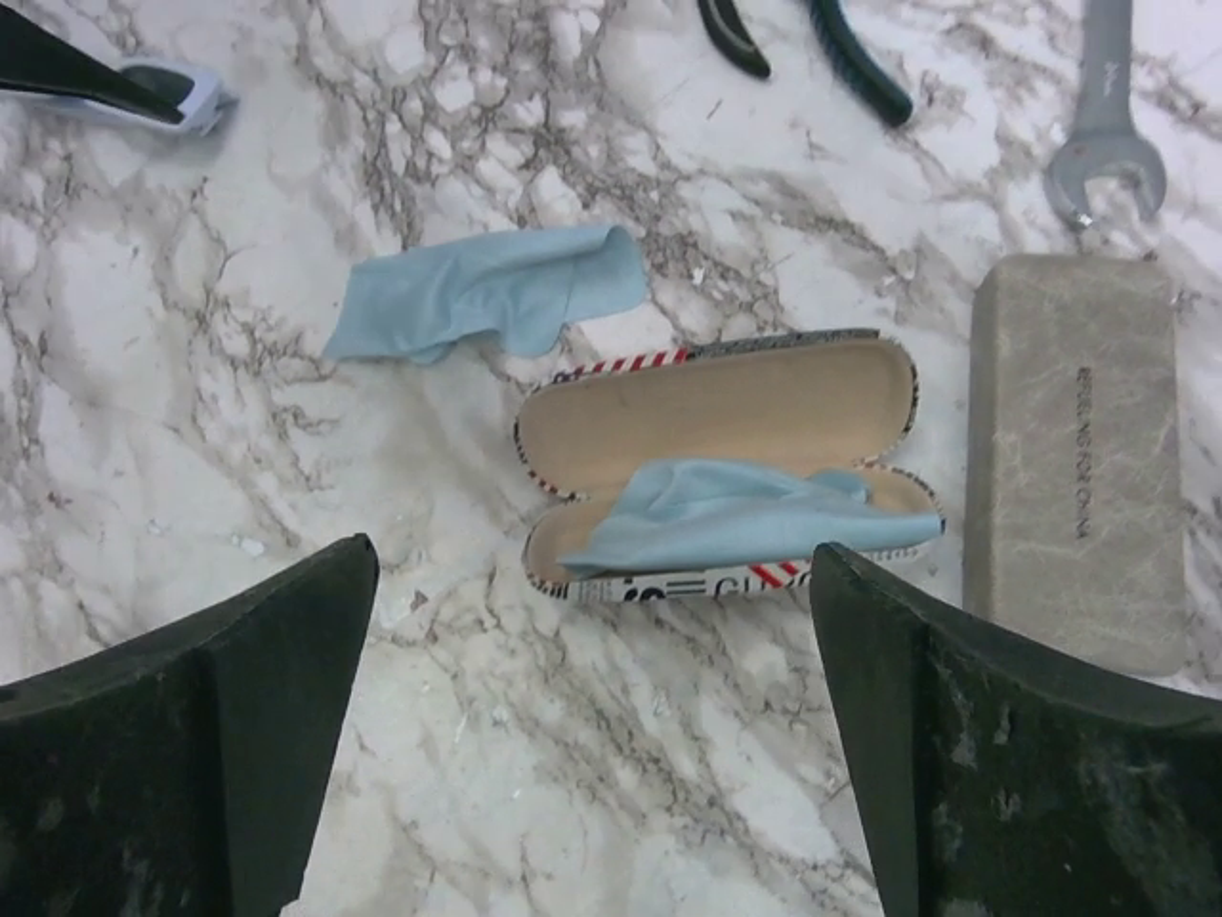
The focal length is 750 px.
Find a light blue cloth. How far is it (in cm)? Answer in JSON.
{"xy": [520, 285], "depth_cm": 35.6}
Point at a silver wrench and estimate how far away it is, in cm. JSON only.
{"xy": [1104, 144], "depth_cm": 33.3}
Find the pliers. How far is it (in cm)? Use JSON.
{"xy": [732, 39], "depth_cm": 37.1}
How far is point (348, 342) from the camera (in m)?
0.36
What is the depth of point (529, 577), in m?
0.29
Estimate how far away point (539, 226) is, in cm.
37.1
